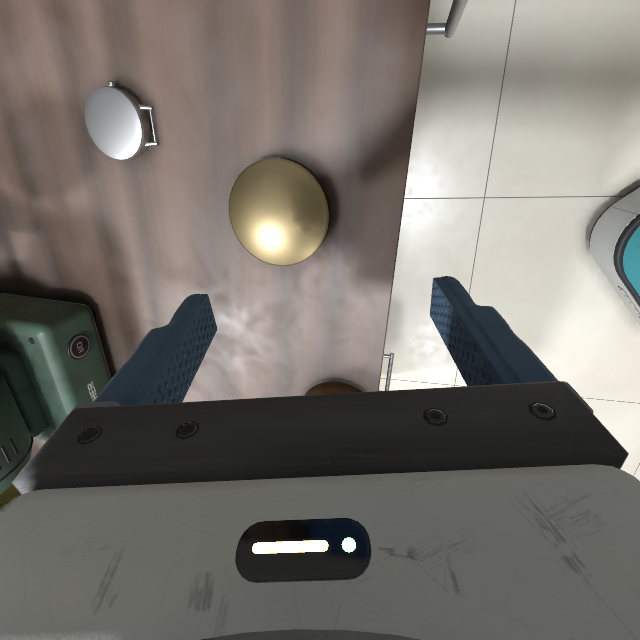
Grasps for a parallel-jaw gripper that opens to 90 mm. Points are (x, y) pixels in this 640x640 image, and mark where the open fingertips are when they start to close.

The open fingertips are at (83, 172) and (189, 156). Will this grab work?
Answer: No

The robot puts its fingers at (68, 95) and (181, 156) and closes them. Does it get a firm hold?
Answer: Yes

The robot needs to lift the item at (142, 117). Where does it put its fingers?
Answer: [[114, 61], [131, 177]]

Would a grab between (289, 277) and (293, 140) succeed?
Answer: Yes

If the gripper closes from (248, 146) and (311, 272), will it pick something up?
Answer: Yes

